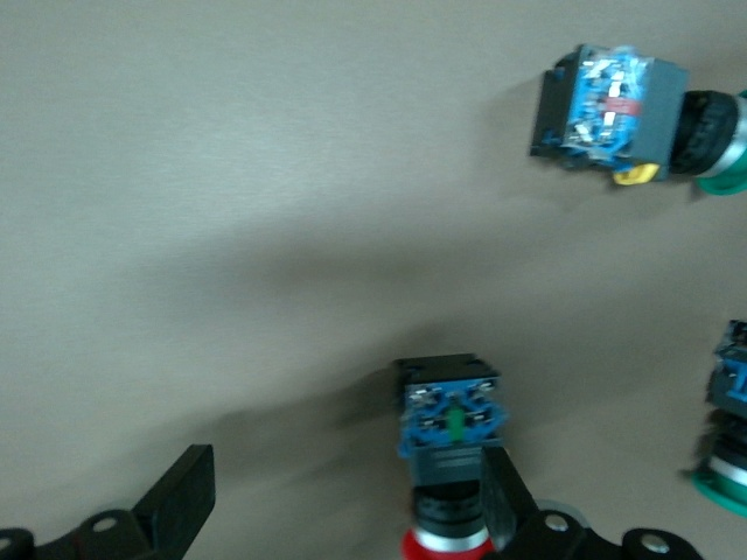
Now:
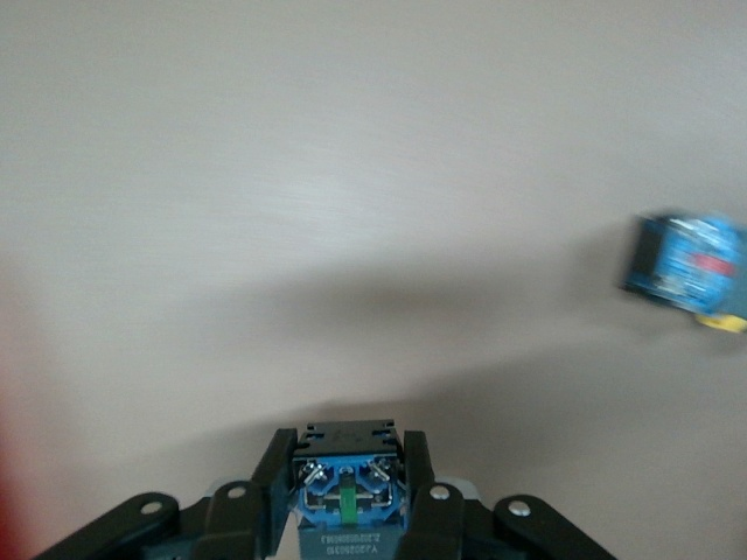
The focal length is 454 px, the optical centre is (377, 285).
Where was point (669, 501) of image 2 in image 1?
[596, 371]
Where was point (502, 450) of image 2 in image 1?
[426, 341]
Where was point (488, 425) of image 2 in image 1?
[408, 315]
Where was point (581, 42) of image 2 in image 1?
out of view
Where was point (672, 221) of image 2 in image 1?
[581, 64]
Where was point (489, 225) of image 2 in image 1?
[387, 91]
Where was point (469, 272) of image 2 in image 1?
[370, 146]
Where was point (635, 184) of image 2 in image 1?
[541, 35]
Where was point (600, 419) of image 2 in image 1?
[524, 296]
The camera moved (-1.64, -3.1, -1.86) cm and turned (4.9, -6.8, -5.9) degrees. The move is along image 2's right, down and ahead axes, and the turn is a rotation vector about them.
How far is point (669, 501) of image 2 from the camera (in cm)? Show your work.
In image 1: (596, 371)
Lens distortion: small
Without the rotation = (596, 371) rotated by (-4.9, 6.8, 5.9) degrees = (660, 447)
Shift in y = 447 - 501 = -54 px
Pixels from centre = 447 - 285 = 162 px
Depth = (focal length * move down - pixels from centre * move ahead) / shift = (454 * (-3.1) - 162 * (-1.86)) / (-54) = (-1407.4 - (-301.32)) / (-54) = -1106.08 / (-54) = 20.5 cm
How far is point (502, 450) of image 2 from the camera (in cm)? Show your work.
In image 1: (426, 341)
Lens distortion: small
Without the rotation = (426, 341) rotated by (-4.9, 6.8, 5.9) degrees = (474, 390)
Shift in y = 390 - 450 = -60 px
Pixels from centre = 390 - 285 = 105 px
Depth = (focal length * move down - pixels from centre * move ahead) / shift = (454 * (-3.1) - 105 * (-1.86)) / (-60) = (-1407.4 - (-195.3)) / (-60) = -1212.1 / (-60) = 20.2 cm
